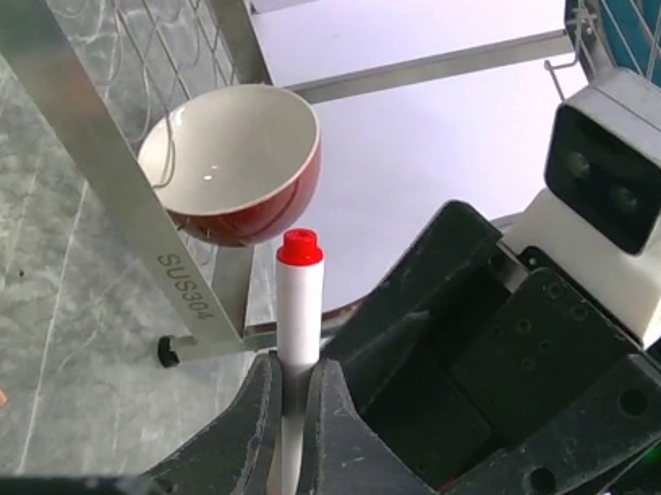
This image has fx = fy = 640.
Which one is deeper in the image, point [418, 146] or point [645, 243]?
point [418, 146]
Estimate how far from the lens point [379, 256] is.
82.8 cm
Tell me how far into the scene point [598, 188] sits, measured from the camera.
18.4 cm
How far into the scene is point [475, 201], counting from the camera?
82.0 cm
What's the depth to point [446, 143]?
84.7 cm
